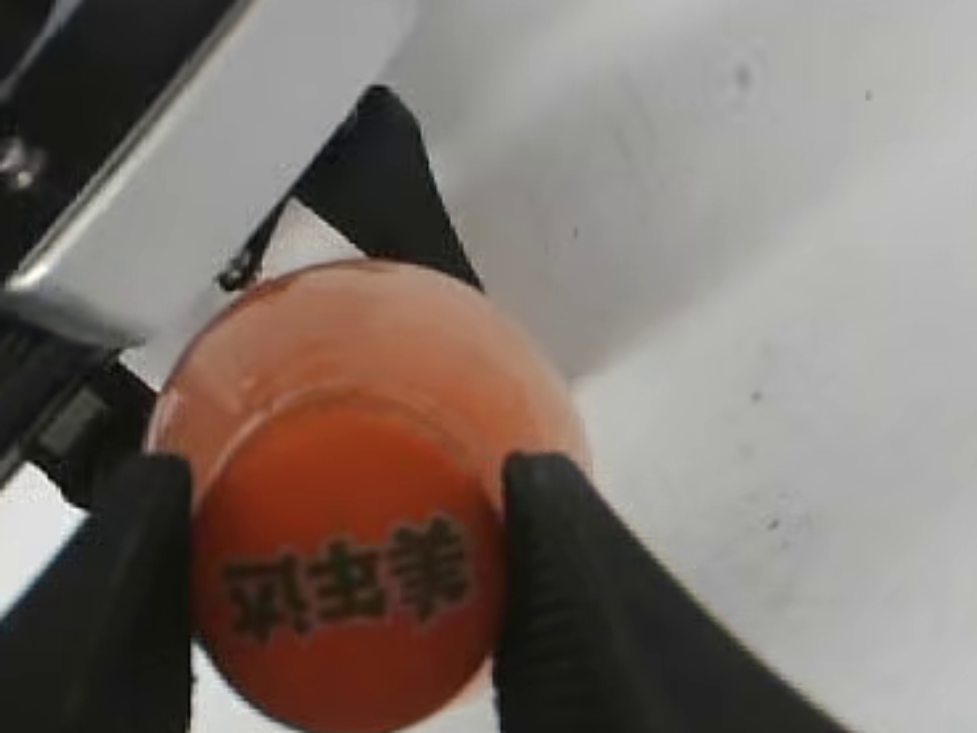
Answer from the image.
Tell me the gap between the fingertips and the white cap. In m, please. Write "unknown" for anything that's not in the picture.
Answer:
unknown
